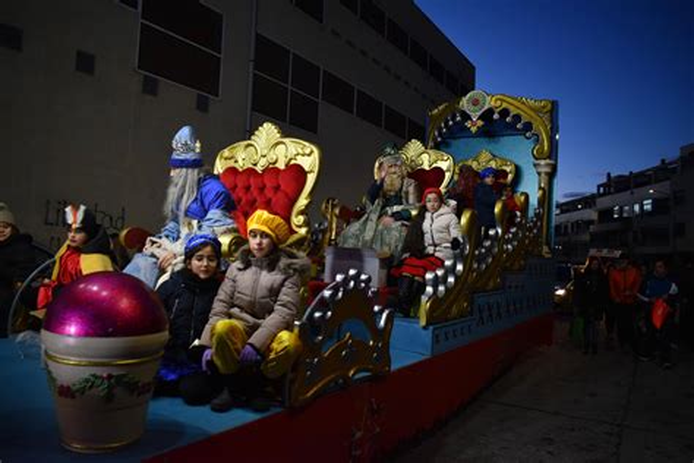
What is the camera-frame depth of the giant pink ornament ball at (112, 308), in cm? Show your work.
Opposite edges: (43, 320), (167, 320)
Physical span across the view ≈ 38.9 cm
Span in the image = 167 - 43 = 124 px
Focal length ≈ 480 px
Distance from the camera = focal length × physical span / span in the image = 480 × 38.9 / 124 = 150.6 cm
